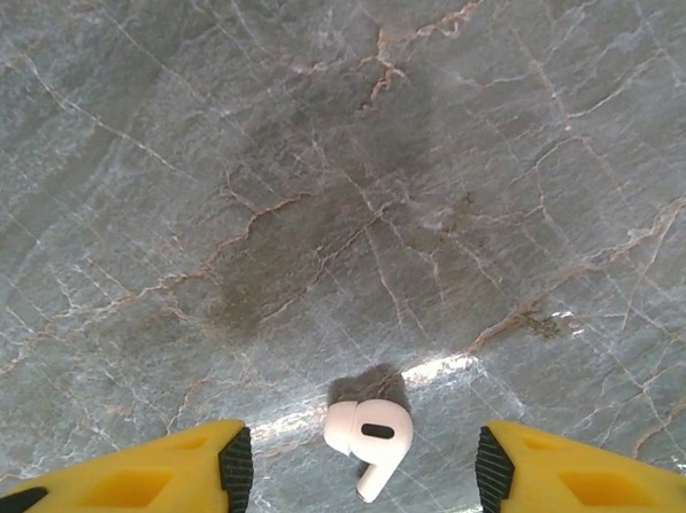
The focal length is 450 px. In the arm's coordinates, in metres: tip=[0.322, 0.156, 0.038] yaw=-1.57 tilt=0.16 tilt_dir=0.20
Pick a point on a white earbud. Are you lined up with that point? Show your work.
White earbud: pixel (372, 429)
Going straight down, the gripper lands at: (367, 380)
Offset right in the image: about 0.001 m
Offset up in the image: about -0.008 m
Image right, in the arm's axes = (cos(yaw), sin(yaw)) = (cos(-1.57), sin(-1.57)) = (0.001, -1.000)
Image up, in the arm's axes = (-sin(yaw), cos(yaw)) = (1.000, 0.001)
Move = offset right * image right + offset up * image up = 0.001 * (0.001, -1.000) + (-0.008) * (1.000, 0.001) = (-0.008, -0.001) m
New position = tip + move = (0.322, 0.156) + (-0.008, -0.001) = (0.314, 0.155) m
Distance to move = sqrt((-0.008)^2 + (-0.001)^2) = 0.008 m
Lined up (within 0.02 m)? 0.008 < 0.02, so yes
